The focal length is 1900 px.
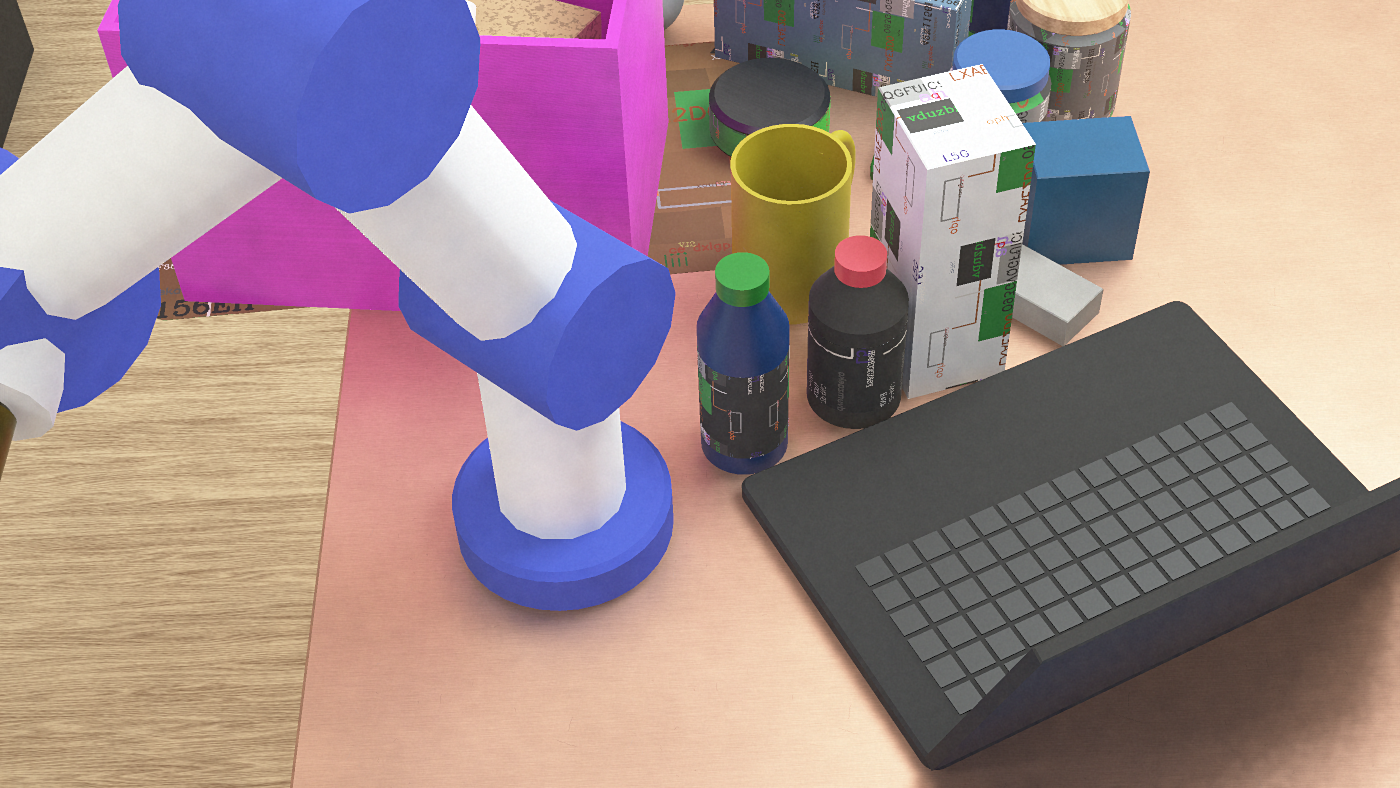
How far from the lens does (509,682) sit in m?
1.04

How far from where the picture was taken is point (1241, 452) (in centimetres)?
112.3

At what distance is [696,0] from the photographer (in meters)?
2.59

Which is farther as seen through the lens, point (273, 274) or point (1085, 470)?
point (273, 274)

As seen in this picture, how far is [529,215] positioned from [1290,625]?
1.617 feet

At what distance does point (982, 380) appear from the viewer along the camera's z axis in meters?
1.17

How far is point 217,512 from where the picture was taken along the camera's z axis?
2013mm

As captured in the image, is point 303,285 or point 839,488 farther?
point 303,285

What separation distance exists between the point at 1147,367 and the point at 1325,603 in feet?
0.61

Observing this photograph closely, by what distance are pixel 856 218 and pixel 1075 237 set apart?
149 millimetres

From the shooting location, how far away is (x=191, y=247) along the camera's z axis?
121.1 centimetres

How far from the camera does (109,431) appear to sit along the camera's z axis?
2094 mm

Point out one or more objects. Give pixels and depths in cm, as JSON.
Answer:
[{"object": "mug", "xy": [792, 225], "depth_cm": 115.6}]

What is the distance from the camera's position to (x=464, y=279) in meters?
0.87

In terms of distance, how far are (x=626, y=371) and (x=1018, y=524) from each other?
0.869 feet

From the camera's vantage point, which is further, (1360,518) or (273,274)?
(273,274)

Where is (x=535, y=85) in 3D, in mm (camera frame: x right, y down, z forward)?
(-94, -177, 1087)

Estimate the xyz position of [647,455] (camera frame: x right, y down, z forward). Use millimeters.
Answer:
(-31, 36, 1104)
